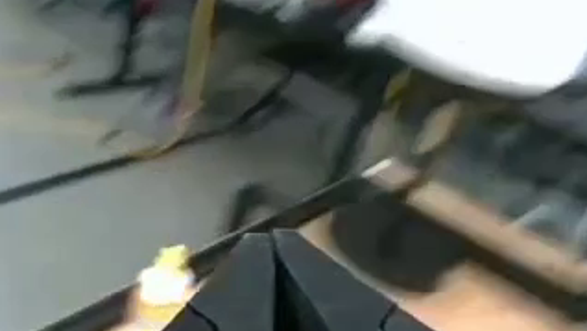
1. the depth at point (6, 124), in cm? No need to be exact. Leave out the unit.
230
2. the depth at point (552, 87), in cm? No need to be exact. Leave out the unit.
58
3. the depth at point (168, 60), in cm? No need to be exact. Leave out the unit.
308
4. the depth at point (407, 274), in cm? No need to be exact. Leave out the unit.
68
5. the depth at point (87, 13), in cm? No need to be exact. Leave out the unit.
390
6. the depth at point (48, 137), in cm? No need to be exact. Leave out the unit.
232
